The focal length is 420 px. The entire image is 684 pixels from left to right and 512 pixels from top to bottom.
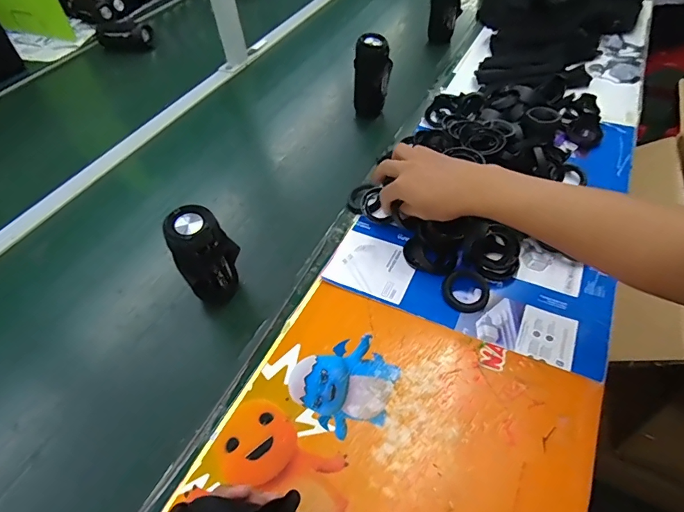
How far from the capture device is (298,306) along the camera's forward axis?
59.1 centimetres

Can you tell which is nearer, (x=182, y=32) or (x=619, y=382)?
(x=619, y=382)

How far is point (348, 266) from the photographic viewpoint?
621mm

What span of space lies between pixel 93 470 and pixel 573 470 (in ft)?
1.785

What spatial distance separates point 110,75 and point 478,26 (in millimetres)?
1115

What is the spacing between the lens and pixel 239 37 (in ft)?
3.508

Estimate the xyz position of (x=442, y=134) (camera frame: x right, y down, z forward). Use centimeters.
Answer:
(15.7, -19.0, 66.2)

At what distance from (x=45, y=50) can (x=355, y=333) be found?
1.372 meters

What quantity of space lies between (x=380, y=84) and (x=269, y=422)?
2.210 ft

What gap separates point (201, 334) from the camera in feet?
2.070

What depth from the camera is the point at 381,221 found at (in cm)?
66.7

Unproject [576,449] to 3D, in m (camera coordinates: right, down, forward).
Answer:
(0.244, 0.202, 0.440)

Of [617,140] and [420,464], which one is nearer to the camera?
[420,464]

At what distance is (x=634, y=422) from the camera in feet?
2.425

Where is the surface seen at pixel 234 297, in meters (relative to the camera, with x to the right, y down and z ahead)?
(-0.165, 0.064, 0.647)

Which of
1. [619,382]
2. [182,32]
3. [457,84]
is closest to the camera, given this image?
[619,382]

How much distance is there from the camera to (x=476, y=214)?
486 mm

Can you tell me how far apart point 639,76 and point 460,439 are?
884mm

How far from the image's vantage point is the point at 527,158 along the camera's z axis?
0.654 metres

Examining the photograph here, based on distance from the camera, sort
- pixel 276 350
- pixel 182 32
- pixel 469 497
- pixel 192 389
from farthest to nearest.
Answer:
pixel 182 32, pixel 192 389, pixel 276 350, pixel 469 497

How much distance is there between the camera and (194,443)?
0.467m

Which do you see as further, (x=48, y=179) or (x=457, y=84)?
(x=48, y=179)

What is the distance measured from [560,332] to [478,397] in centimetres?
14.3
